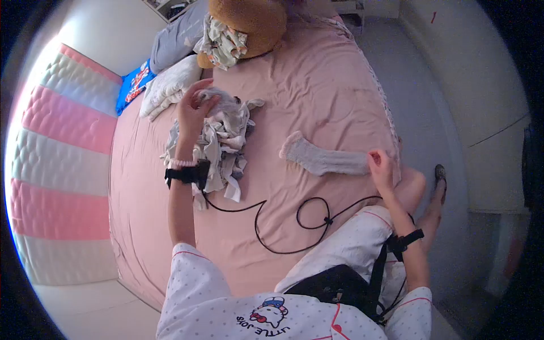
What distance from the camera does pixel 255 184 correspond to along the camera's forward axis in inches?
21.87

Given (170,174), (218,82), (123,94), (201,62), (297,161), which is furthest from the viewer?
(123,94)

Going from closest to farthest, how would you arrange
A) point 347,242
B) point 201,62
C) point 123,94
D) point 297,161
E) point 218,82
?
point 347,242 → point 297,161 → point 201,62 → point 218,82 → point 123,94

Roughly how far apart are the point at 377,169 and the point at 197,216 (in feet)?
1.978

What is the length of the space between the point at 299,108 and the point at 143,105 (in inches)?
33.82

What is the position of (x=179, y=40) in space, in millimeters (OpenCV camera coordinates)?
(-491, -688, 656)

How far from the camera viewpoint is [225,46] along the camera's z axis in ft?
1.680

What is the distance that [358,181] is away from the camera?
0.468 m

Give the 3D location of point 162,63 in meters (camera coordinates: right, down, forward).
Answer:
(-0.626, -0.600, 0.730)

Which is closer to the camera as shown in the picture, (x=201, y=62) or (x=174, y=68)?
(x=201, y=62)

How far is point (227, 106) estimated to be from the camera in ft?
1.096

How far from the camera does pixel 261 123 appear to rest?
58.7 centimetres

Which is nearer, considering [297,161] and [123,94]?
[297,161]

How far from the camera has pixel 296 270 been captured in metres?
0.399

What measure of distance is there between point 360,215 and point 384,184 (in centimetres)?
11.3

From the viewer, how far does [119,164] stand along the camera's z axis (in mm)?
863

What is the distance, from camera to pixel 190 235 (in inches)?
13.82

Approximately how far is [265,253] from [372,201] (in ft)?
1.208

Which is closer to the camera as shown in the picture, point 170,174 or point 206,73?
point 170,174

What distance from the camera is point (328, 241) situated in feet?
1.389

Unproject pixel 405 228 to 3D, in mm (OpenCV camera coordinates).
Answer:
(327, 147, 310)

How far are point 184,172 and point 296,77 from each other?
0.496 metres

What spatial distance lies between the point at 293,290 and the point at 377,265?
22.5 cm
